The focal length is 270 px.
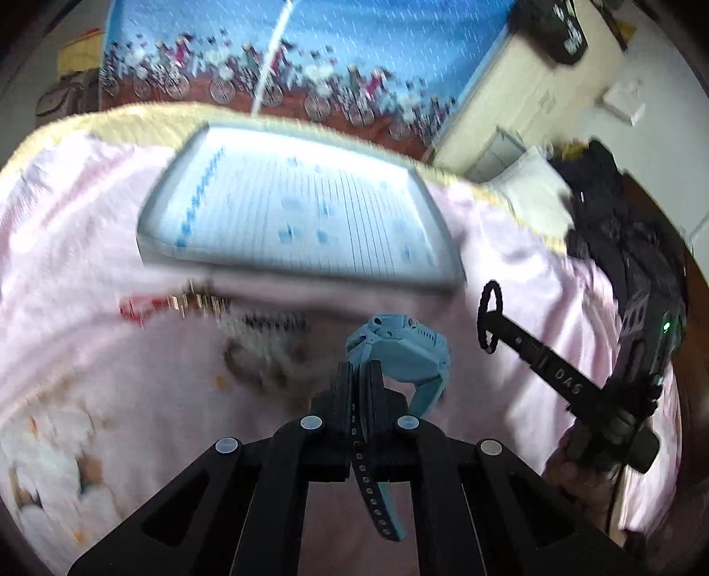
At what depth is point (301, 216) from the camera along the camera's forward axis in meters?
0.30

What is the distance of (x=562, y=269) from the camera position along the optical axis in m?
0.47

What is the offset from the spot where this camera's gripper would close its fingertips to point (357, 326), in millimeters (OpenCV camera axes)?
(1, -10, 115)

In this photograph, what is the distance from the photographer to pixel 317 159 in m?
0.37

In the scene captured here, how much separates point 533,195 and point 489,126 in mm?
550

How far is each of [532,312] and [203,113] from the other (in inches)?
26.56

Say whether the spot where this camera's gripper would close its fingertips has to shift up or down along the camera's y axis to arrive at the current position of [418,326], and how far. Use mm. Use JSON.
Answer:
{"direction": "up", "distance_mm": 19}

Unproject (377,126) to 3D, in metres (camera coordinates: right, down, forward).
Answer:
(0.084, -0.684, 0.925)

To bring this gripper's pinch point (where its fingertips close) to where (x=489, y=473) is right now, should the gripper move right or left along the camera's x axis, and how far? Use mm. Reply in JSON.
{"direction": "right", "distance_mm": 35}

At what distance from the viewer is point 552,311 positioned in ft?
1.25

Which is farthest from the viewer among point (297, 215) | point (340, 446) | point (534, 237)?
point (534, 237)

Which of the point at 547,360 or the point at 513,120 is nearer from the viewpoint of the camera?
the point at 547,360

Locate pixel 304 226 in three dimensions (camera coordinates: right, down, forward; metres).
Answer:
(-0.057, -0.080, 0.290)

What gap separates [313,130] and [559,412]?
60.8cm

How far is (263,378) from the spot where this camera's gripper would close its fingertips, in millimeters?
83

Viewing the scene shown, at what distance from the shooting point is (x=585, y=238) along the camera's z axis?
0.60 m

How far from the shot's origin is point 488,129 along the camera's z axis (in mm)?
1000

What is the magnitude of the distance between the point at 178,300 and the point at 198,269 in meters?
0.03

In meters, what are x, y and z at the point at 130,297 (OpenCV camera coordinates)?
(-0.188, -0.001, 0.168)

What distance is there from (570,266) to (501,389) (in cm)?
55.2

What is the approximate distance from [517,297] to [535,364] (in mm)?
275

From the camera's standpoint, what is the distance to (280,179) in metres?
0.32

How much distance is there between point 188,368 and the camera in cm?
15.4

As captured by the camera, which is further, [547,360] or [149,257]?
[149,257]

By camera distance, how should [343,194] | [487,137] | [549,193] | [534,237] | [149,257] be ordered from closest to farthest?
[149,257] < [343,194] < [534,237] < [549,193] < [487,137]

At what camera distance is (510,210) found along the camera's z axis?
0.73 meters

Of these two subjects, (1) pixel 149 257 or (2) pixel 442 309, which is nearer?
(1) pixel 149 257
